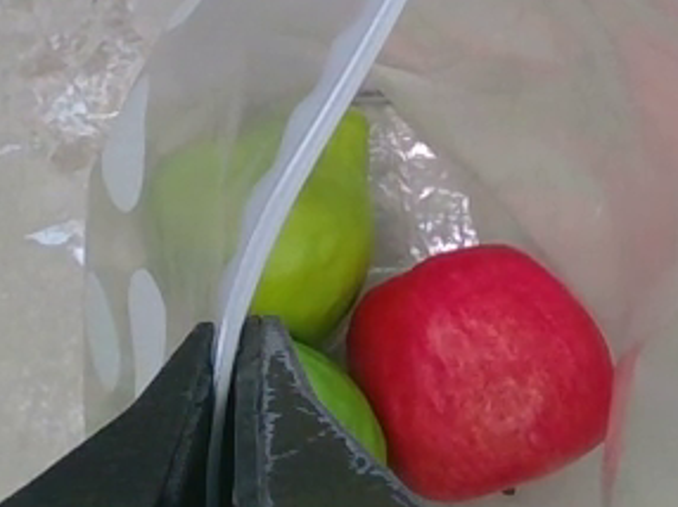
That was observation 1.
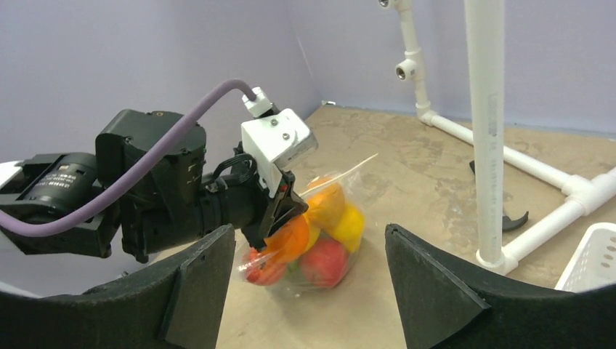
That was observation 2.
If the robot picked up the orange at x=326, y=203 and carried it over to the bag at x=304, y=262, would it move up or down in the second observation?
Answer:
down
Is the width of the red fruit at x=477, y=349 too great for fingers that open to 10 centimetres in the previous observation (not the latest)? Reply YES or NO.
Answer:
NO.
